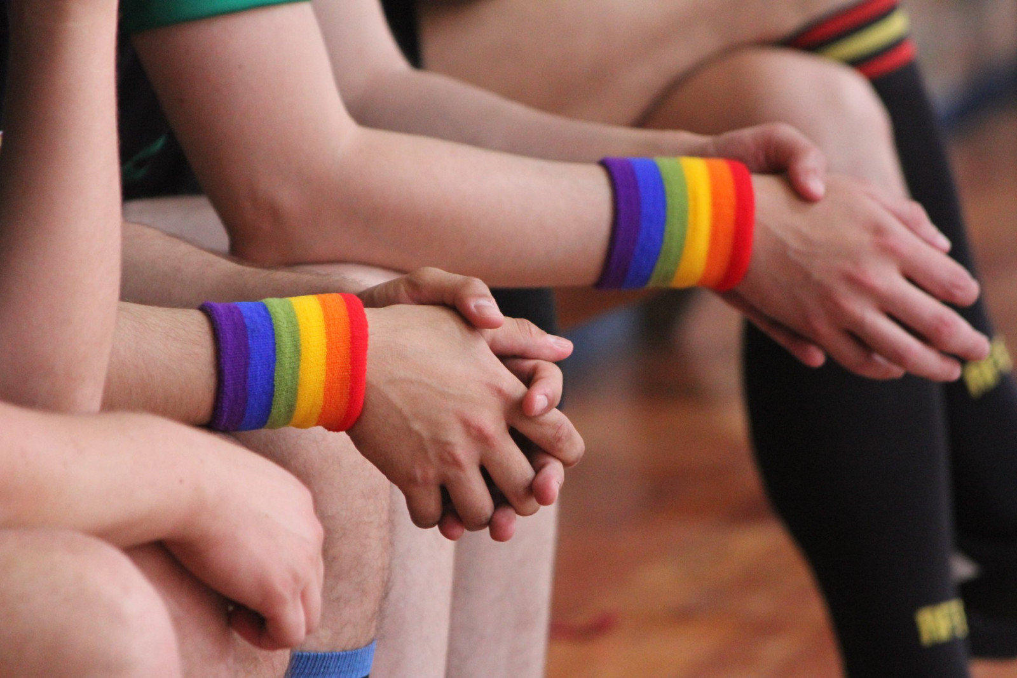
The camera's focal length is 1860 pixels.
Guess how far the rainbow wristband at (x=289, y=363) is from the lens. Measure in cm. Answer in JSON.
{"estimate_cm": 93}
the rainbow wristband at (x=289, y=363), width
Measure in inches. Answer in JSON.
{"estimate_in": 3}
